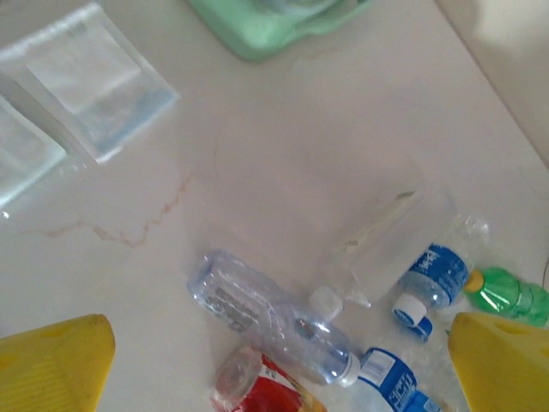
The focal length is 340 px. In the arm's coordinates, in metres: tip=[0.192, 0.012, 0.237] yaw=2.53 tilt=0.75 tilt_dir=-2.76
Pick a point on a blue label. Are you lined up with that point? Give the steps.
Blue label: at (383, 371)
Where the gripper would land if it went straight down: (163, 282)
Gap right in the picture ≈ 0.203 m
Gap up in the picture ≈ -0.090 m
Picture right, in the arm's axes = (cos(yaw), sin(yaw)) = (cos(2.53), sin(2.53)) = (-0.819, 0.574)
Picture up, in the arm's axes = (-sin(yaw), cos(yaw)) = (-0.574, -0.819)
Move = gap right · picture right + gap up · picture up = 0.203 · (-0.819, 0.574) + (-0.090) · (-0.574, -0.819) = (-0.115, 0.190) m
New position = tip + move = (0.192, 0.012) + (-0.115, 0.190) = (0.077, 0.202) m
Distance to move = √((-0.115)² + 0.190²) = 0.222 m
Lined up (within 0.02 m)? 0.222 ≥ 0.02, so no
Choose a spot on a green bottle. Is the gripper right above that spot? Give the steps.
Green bottle: at (492, 289)
Where the gripper would land if it went straight down: (163, 282)
Gap right in the picture ≈ 0.386 m
Gap up in the picture ≈ -0.021 m
Picture right, in the arm's axes = (cos(yaw), sin(yaw)) = (cos(2.53), sin(2.53)) = (-0.819, 0.574)
Picture up, in the arm's axes = (-sin(yaw), cos(yaw)) = (-0.574, -0.819)
Move = gap right · picture right + gap up · picture up = 0.386 · (-0.819, 0.574) + (-0.021) · (-0.574, -0.819) = (-0.304, 0.239) m
New position = tip + move = (0.192, 0.012) + (-0.304, 0.239) = (-0.112, 0.251) m
Distance to move = √((-0.304)² + 0.239²) = 0.387 m
Lined up (within 0.02 m)? 0.387 ≥ 0.02, so no
